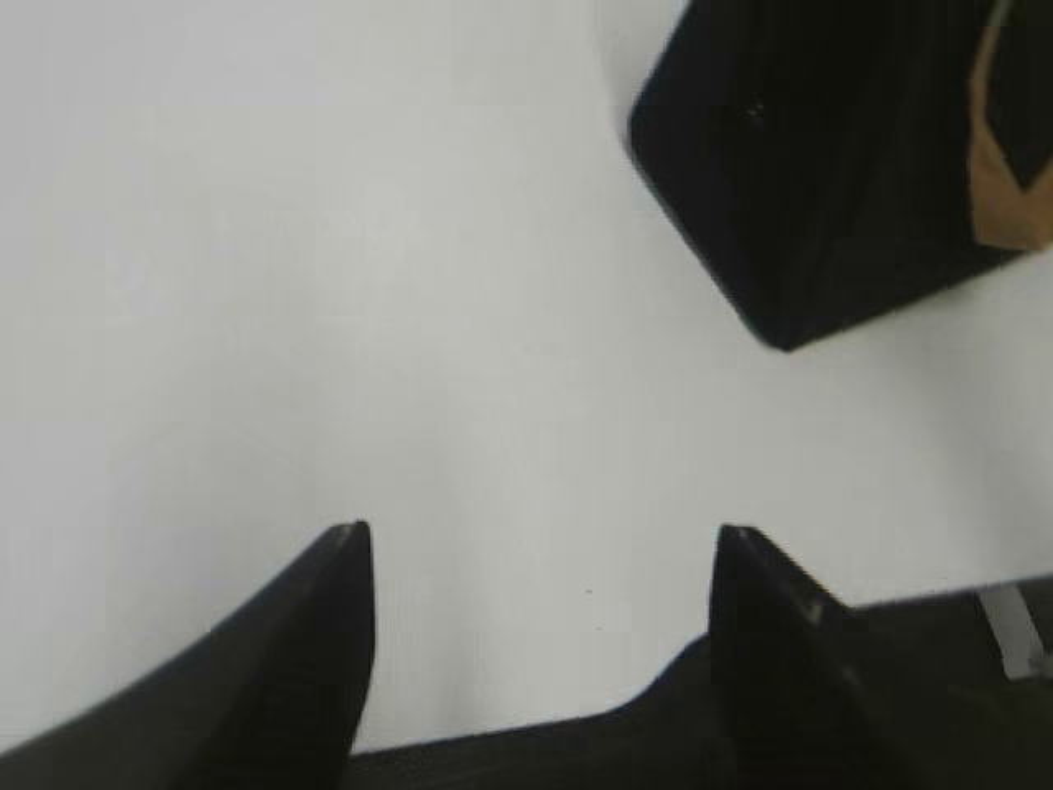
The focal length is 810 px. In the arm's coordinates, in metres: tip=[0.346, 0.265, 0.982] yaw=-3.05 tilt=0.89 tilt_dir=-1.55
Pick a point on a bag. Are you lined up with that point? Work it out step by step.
Bag: at (823, 183)
Going straight down, the gripper lands at: (486, 721)
Error right in the picture ≈ 0.122 m
Error up in the picture ≈ 0.187 m
Picture right, in the arm's axes = (cos(yaw), sin(yaw)) = (cos(-3.05), sin(-3.05)) = (-0.996, -0.091)
Picture up, in the arm's axes = (-sin(yaw), cos(yaw)) = (0.091, -0.996)
Move = error right × picture right + error up × picture up = 0.122 × (-0.996, -0.091) + 0.187 × (0.091, -0.996) = (-0.104, -0.197) m
New position = tip + move = (0.346, 0.265) + (-0.104, -0.197) = (0.242, 0.068) m
Distance to move = √((-0.104)² + (-0.197)²) = 0.223 m
Lined up (within 0.02 m)? 0.223 ≥ 0.02, so no
